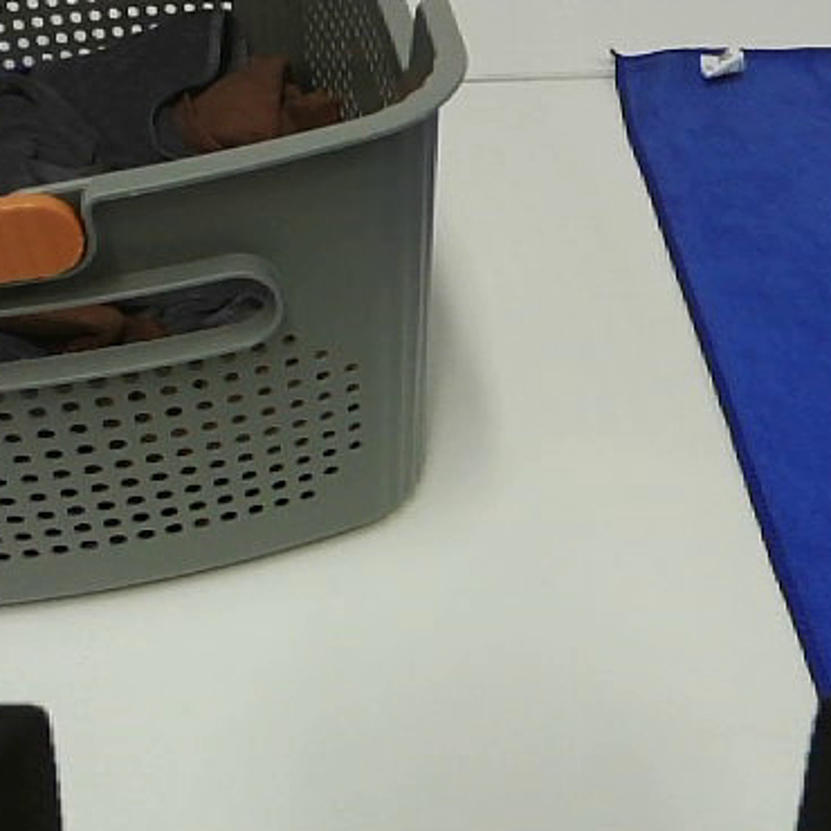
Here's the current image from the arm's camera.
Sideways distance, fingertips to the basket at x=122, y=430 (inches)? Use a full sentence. The left-right offset of the basket at x=122, y=430 with respect to the end effector is 3.9in left.
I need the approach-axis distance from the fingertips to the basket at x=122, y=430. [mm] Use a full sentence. The gripper's remaining advance to be level with the basket at x=122, y=430 is 254mm.
